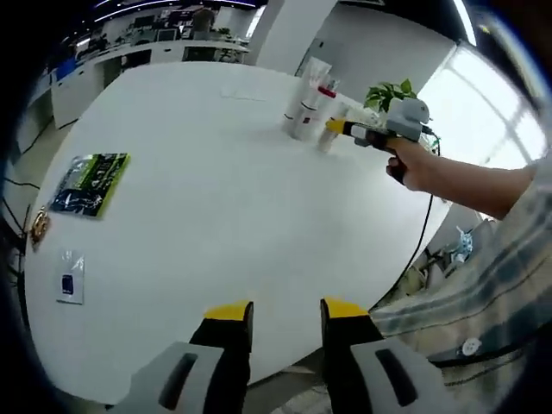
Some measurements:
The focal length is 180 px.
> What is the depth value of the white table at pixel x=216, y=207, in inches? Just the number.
8.5
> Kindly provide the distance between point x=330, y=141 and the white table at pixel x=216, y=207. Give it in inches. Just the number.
11.1
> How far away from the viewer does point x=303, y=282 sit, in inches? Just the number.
8.1
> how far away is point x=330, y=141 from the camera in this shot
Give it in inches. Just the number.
14.3
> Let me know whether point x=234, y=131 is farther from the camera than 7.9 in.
yes
